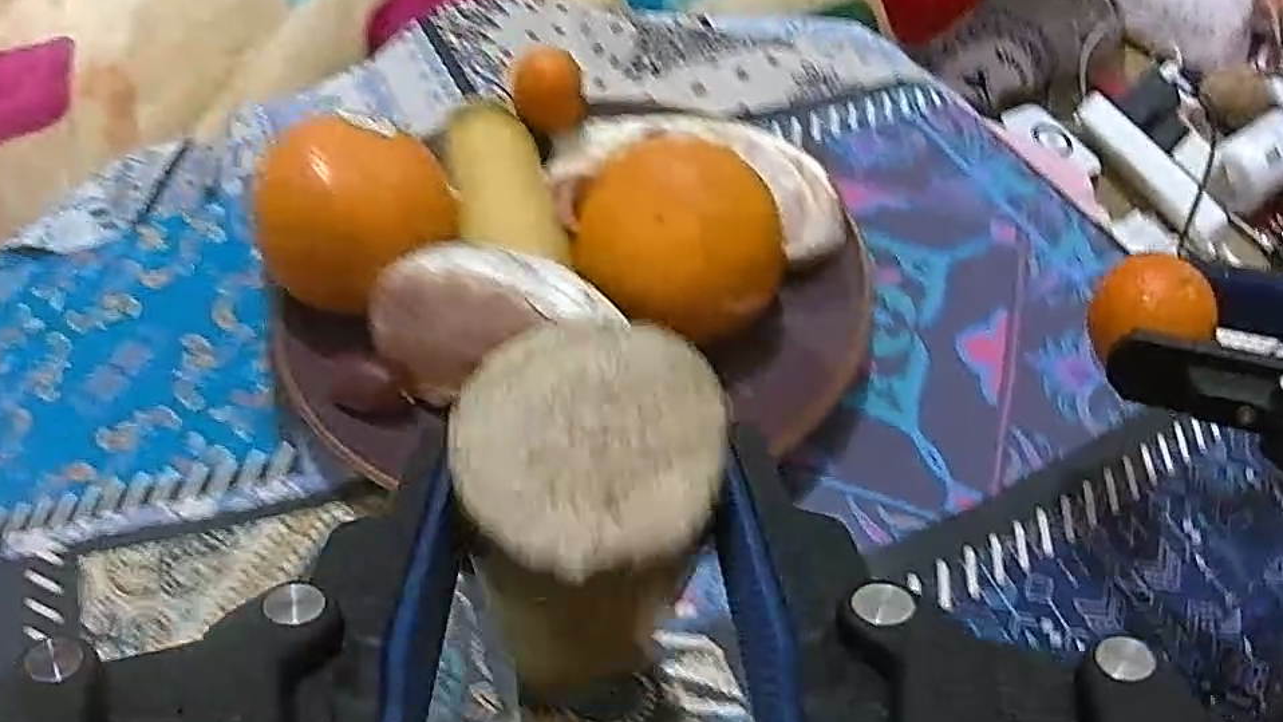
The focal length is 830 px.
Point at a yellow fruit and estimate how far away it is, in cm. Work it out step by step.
Location: (502, 178)
Opposite edges: (458, 204), (546, 176)
Apparent size = sqrt((546 - 458)^2 + (204 - 176)^2) = 92 px
True size: about 3.2 cm
Depth = focal length * true size / apparent size = 830 * 3.2 / 92 = 28.9 cm
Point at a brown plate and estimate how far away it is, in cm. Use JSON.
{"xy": [839, 320], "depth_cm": 24.5}
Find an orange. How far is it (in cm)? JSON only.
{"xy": [1151, 299], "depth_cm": 16.5}
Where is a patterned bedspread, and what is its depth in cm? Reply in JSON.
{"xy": [146, 314], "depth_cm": 28.1}
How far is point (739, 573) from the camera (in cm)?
9.2
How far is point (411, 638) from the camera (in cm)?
7.6
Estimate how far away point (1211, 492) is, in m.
0.203
